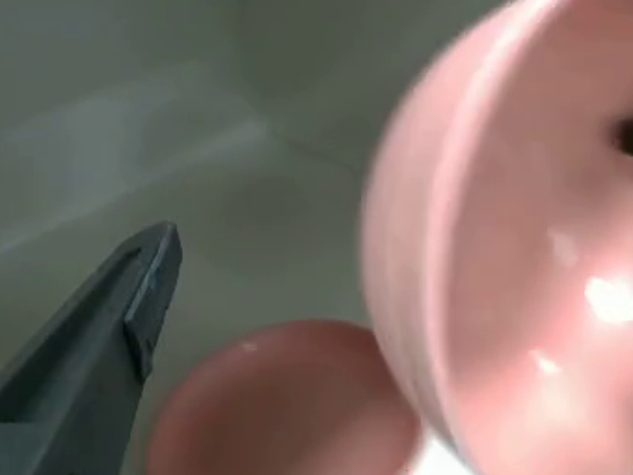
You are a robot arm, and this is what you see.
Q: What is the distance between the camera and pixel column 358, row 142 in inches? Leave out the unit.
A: 23.2
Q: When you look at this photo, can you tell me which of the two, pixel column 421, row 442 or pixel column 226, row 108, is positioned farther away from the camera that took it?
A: pixel column 226, row 108
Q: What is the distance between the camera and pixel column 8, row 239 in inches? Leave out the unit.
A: 23.5
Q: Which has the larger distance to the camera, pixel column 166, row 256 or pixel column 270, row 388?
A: pixel column 270, row 388
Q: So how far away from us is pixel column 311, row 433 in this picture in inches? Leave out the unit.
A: 13.9
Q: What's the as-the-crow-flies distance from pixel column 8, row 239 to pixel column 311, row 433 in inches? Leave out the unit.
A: 15.2
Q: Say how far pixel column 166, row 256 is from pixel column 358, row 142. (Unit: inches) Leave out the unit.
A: 19.0
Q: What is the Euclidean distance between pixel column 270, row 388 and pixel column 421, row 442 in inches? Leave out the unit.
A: 4.0
